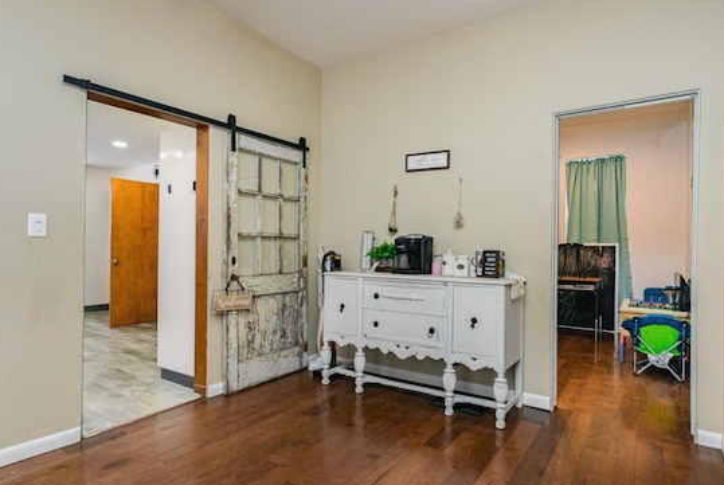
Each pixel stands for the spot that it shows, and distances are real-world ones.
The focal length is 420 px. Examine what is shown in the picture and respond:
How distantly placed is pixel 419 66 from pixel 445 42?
27 centimetres

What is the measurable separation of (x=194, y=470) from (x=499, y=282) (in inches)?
80.2

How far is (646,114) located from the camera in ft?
15.4

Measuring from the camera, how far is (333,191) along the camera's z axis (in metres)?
4.11

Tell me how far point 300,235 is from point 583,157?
4.54 m

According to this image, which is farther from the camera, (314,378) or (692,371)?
(314,378)

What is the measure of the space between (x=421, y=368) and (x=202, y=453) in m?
1.86

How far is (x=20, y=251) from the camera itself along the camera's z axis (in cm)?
223

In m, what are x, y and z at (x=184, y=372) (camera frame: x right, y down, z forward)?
(-1.44, 1.06, 3.42)

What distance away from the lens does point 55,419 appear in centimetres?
233

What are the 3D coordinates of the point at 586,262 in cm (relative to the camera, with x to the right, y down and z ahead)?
(318, 29, 594)

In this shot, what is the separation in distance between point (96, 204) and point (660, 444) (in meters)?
8.31

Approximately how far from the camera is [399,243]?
336 cm

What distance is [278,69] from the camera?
148 inches

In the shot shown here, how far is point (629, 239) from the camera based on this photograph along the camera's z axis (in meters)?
5.77

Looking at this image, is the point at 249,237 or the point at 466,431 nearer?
the point at 466,431

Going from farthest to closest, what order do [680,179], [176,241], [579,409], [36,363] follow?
[680,179] > [176,241] > [579,409] > [36,363]

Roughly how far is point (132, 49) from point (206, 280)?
1.60m

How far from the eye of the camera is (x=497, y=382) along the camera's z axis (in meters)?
2.70

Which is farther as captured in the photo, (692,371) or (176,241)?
(176,241)

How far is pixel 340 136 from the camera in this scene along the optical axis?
4089 mm

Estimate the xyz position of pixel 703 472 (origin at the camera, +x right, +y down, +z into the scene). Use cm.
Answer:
(175, 118, 211)

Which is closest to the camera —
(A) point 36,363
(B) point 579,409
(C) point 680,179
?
(A) point 36,363
